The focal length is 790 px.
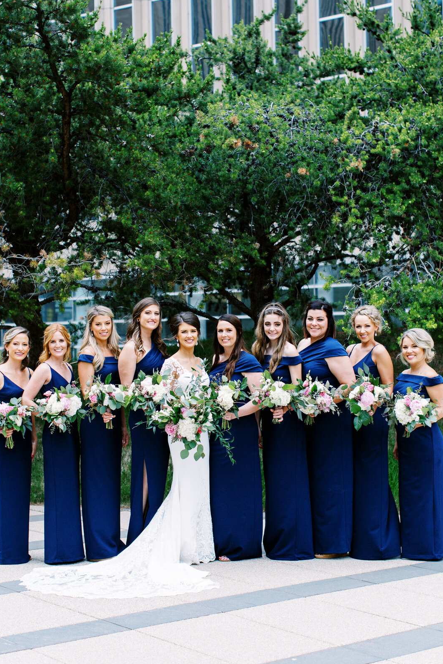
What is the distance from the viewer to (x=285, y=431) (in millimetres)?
7006

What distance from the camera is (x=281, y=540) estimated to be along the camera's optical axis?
275 inches

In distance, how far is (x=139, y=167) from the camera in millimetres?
12738

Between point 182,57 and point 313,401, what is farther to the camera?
point 182,57

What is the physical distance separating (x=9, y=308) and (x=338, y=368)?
8.07 m

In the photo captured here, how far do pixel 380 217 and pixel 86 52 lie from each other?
5.05 metres

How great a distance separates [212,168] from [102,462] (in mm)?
6815

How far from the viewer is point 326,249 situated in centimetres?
1315

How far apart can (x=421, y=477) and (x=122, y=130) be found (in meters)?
8.31

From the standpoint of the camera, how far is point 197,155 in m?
13.1

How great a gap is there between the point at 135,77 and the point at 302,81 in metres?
4.07

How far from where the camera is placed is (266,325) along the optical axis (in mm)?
7017

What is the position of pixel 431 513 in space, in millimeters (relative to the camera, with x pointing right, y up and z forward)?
(1837, -1595, 6919)

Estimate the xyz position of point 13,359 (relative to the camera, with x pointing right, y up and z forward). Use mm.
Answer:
(-1886, -248, 7120)

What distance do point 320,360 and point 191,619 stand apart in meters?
2.68

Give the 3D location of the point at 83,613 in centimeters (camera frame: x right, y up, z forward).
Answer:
(-94, -192, 534)

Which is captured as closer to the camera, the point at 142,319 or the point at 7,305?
the point at 142,319

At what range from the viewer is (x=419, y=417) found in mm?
6745

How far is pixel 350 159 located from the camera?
39.1 ft

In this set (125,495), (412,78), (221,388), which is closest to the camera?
(221,388)

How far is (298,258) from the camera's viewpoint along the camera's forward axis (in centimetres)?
1428

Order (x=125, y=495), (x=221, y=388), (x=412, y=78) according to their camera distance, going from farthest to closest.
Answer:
(x=412, y=78) > (x=125, y=495) > (x=221, y=388)
